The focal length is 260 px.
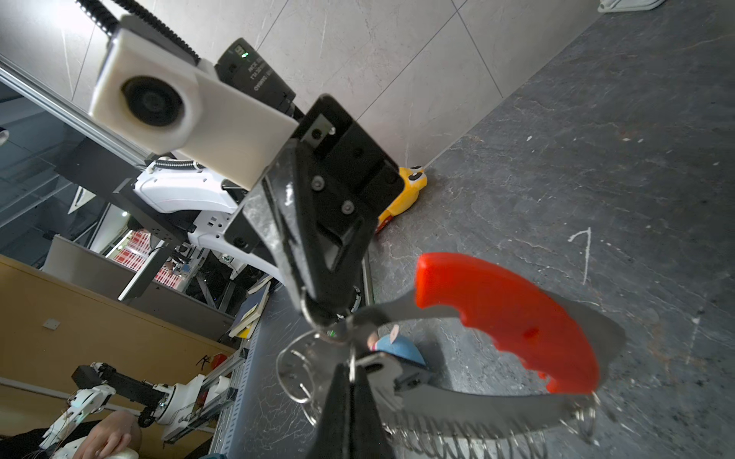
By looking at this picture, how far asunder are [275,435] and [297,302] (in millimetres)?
569

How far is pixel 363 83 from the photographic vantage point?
596mm

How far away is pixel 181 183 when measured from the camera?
32.2 cm

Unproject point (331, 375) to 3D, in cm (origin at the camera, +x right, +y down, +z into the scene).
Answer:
(-0.8, 5.6, 10.5)

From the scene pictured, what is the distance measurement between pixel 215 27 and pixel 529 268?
70.4 cm

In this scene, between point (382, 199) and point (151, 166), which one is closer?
point (382, 199)

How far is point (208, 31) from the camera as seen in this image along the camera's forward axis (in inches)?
21.12

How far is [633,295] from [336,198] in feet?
1.020

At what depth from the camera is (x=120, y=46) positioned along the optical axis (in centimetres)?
9.0

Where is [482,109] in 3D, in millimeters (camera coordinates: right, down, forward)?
(323, -279, 634)

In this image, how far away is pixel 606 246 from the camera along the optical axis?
0.284 m

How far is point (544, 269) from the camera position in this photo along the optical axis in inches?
12.50

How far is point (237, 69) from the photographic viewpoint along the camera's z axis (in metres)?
0.182

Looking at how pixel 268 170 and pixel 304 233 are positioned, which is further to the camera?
pixel 268 170

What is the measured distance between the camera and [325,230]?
14.0cm

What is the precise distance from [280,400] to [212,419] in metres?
0.384

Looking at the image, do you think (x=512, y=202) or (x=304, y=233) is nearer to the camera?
(x=304, y=233)
